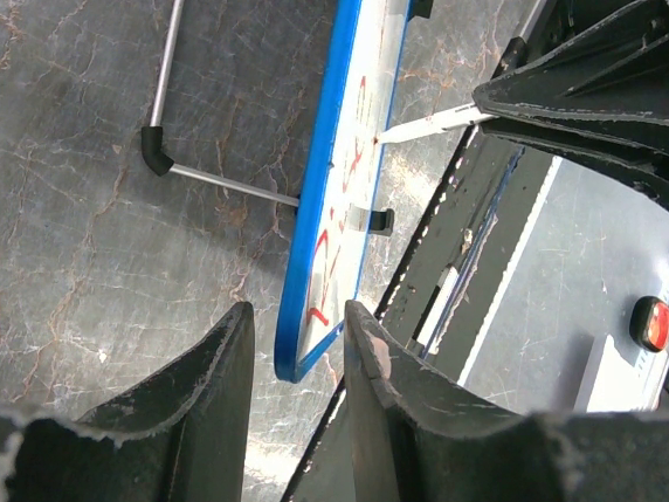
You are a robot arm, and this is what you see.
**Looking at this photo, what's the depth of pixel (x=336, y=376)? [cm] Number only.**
36

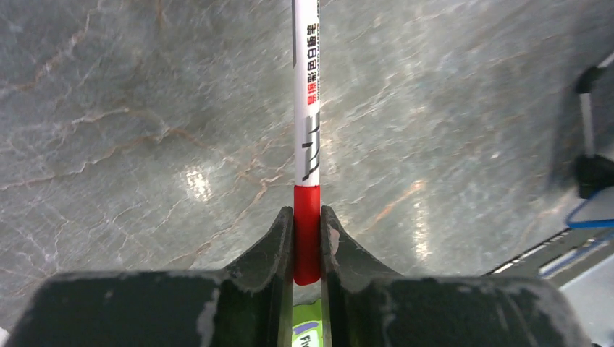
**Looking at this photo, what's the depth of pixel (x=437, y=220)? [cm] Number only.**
29

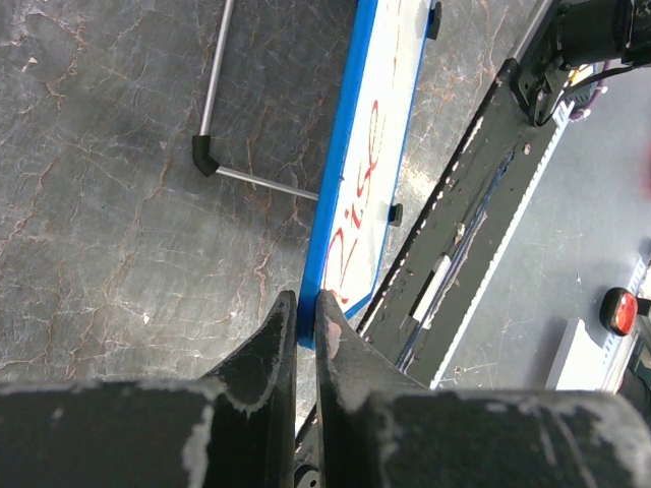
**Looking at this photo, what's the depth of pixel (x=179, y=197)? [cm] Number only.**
27

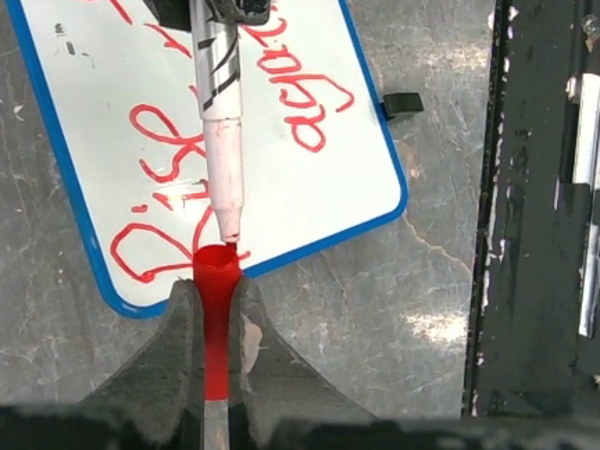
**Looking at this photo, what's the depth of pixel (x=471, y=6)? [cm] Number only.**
40

